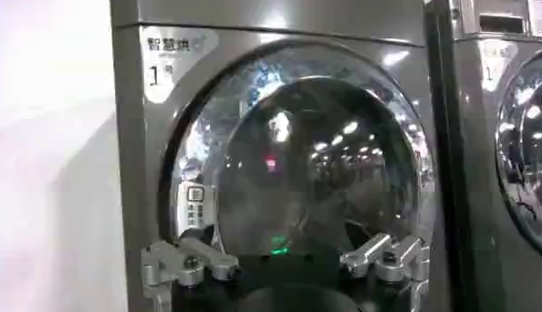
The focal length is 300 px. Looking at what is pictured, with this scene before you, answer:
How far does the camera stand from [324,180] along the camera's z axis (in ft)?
1.952

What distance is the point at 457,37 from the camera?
0.719m

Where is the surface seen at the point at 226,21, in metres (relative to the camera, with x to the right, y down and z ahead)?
(-0.075, -0.227, 0.508)

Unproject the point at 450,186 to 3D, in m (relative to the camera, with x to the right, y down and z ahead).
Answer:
(0.456, 0.078, 0.766)

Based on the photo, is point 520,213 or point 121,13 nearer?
point 121,13

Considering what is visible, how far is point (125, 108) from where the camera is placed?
47.4 cm

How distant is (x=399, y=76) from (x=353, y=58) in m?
0.136

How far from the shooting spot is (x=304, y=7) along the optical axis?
56.4 cm

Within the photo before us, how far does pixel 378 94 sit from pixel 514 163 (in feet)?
1.443

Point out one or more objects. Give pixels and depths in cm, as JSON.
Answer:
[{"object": "dryer door", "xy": [306, 160], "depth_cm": 58.2}]

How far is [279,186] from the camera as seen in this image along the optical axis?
1.848 ft

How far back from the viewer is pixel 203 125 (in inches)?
18.54

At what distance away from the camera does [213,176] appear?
0.471 metres

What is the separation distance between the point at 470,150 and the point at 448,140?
0.053 m

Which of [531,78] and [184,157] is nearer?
[184,157]

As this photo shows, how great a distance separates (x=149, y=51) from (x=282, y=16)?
241 millimetres

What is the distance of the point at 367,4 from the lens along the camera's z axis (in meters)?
0.623
